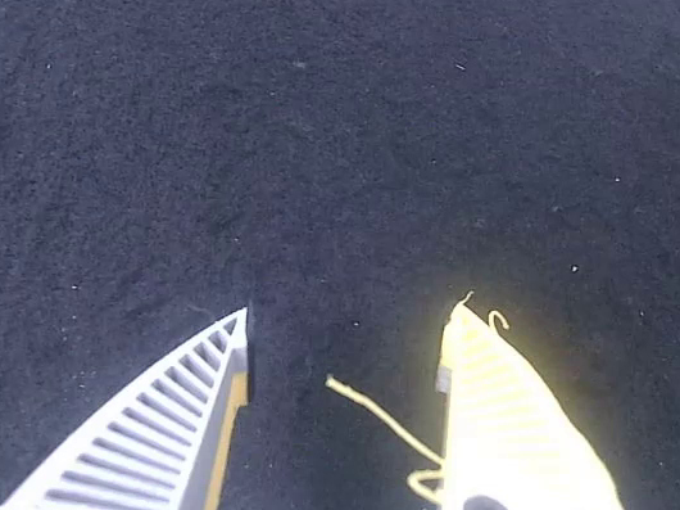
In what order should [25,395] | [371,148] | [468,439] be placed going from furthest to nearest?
[371,148], [25,395], [468,439]

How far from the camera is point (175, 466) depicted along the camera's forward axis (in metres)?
0.088

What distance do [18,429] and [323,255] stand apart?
0.105m

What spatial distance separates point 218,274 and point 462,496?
12.6 centimetres

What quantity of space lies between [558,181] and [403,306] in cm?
8.3

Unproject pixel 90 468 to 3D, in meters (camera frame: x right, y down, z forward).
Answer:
(-0.037, 0.031, 0.086)

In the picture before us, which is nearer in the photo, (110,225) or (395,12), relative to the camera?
(110,225)

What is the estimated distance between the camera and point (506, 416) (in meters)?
0.099

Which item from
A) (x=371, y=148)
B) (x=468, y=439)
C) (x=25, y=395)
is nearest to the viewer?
(x=468, y=439)

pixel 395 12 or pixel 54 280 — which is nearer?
pixel 54 280

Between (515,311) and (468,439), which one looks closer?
(468,439)

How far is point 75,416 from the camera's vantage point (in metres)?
0.165

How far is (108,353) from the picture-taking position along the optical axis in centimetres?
17.4

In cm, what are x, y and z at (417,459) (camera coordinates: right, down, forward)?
(2.3, 6.0, 17.5)

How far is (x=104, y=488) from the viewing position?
0.084m

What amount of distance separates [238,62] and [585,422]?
0.596 ft

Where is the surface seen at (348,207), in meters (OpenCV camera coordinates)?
(0.003, -0.017, 0.209)

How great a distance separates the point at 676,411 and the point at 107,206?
0.199 m

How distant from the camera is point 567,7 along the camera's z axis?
0.272 meters

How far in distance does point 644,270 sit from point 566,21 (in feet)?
0.404

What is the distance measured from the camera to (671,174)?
0.235 meters

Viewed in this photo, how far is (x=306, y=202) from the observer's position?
20.7cm

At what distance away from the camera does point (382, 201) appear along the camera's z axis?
212 millimetres
